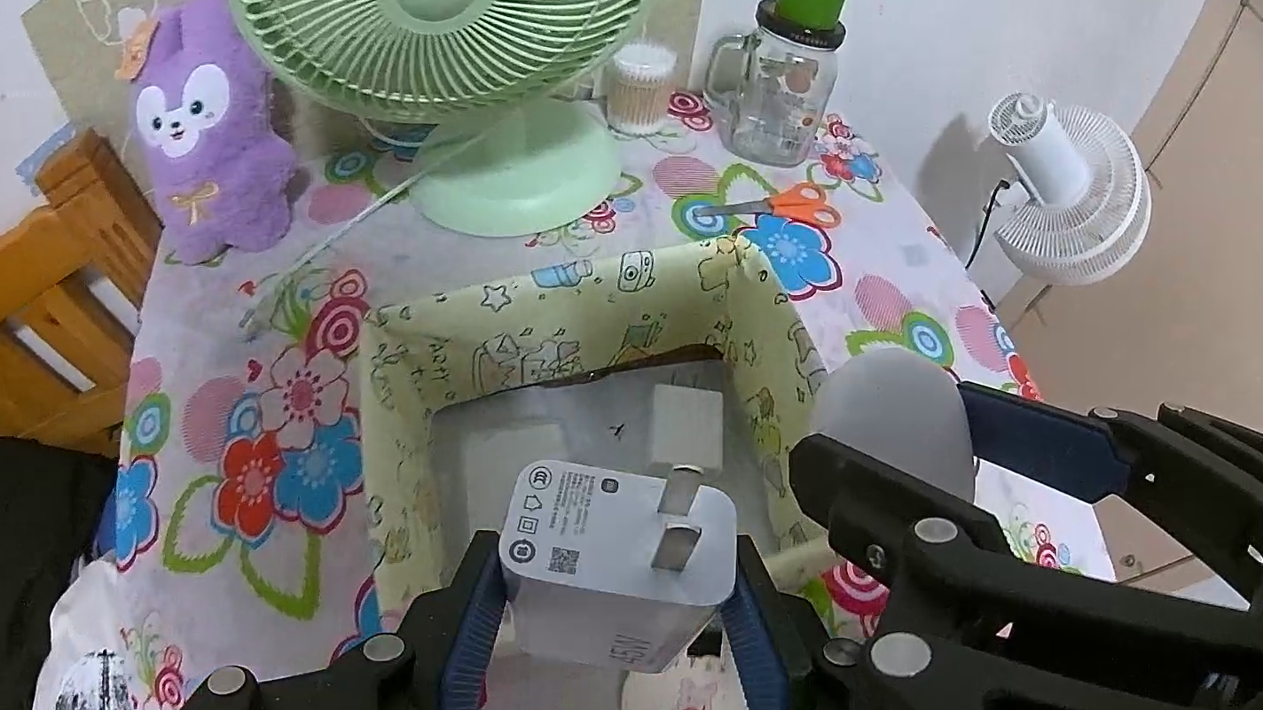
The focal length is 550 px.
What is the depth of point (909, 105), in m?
0.578
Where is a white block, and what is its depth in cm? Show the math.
Location: (688, 419)
Edges: (651, 427), (723, 431)
Apparent span = sqrt((723 - 651)^2 + (431 - 427)^2) = 72 px
Real span ≈ 3.9 cm
Distance = focal length * real span / apparent span = 550 * 3.9 / 72 = 29.8 cm
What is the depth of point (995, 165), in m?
0.732
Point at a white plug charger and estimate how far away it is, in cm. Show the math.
Location: (619, 567)
Edges: (501, 561), (735, 573)
Apparent span = sqrt((735 - 501)^2 + (573 - 561)^2) = 234 px
Real span ≈ 4.4 cm
Distance = focal length * real span / apparent span = 550 * 4.4 / 234 = 10.3 cm
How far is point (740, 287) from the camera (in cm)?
26.6
